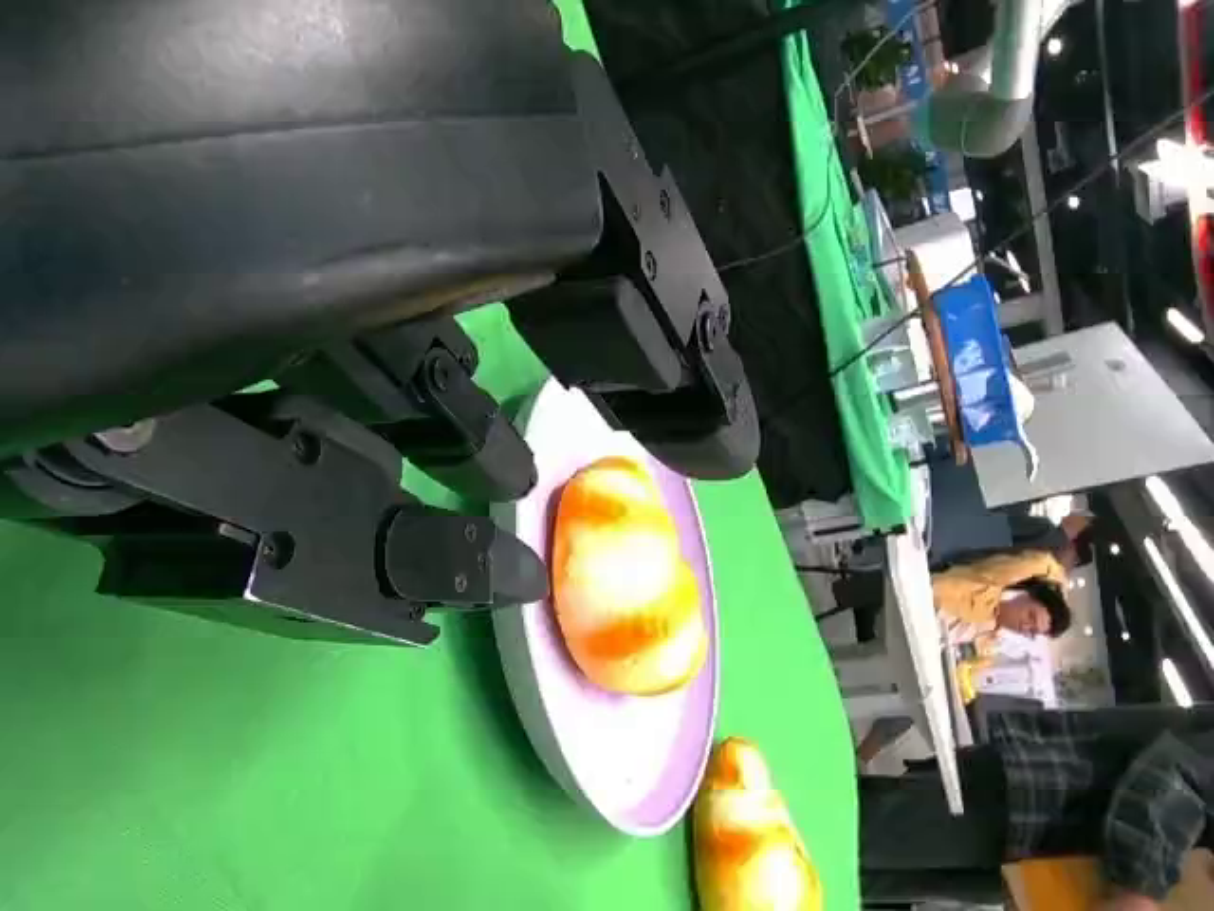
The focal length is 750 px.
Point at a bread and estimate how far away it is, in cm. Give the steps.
Pixel: (626, 589)
Opposite edges: (600, 461), (645, 694)
Size in the image = sqrt((645 - 600)^2 + (694 - 461)^2) = 237 px
Actual size: about 9.7 cm
Distance from the camera = focal length * actual size / size in the image = 750 * 9.7 / 237 = 30.7 cm
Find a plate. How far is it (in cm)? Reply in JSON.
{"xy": [626, 754], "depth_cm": 31.8}
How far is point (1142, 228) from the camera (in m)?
4.924
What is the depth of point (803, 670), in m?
0.660
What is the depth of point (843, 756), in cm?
73.0
